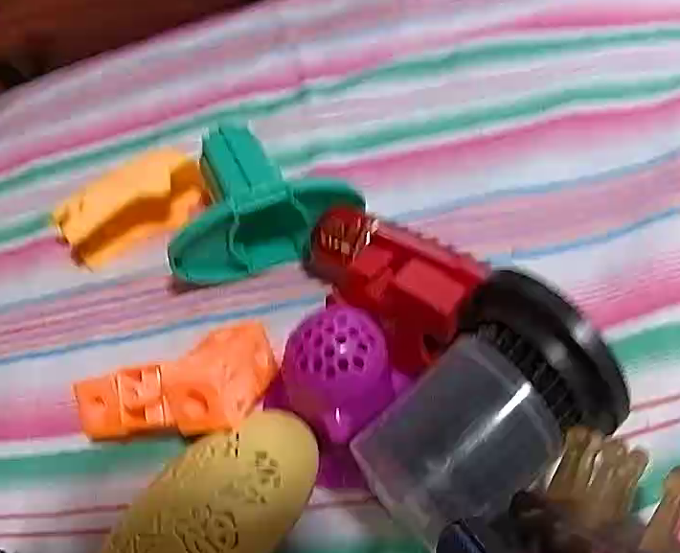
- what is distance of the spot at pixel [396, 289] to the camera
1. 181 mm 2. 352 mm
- 1.
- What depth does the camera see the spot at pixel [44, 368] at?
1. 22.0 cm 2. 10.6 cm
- 1.
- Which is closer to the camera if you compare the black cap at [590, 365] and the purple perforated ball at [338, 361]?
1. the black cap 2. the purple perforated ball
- 1.
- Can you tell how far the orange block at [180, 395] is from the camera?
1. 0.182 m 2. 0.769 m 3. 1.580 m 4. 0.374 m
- 1.
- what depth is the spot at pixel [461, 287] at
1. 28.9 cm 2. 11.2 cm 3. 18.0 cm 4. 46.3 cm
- 3.
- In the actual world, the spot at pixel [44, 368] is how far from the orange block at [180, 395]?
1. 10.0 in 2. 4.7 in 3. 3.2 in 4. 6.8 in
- 3.
